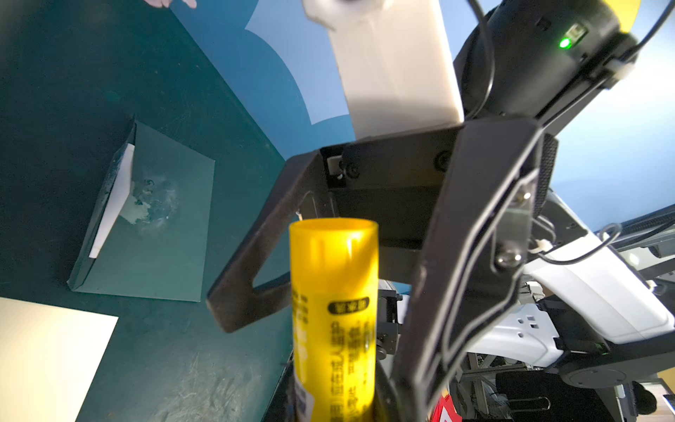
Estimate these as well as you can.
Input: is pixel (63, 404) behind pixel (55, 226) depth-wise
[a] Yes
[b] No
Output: [b] No
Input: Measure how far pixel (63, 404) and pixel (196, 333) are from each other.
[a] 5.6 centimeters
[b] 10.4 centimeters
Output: [b] 10.4 centimeters
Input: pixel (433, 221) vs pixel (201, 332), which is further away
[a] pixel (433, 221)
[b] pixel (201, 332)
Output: [b] pixel (201, 332)
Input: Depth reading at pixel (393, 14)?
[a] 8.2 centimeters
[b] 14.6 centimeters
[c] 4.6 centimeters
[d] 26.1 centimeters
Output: [a] 8.2 centimeters
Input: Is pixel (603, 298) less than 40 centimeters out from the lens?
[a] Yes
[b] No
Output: [a] Yes
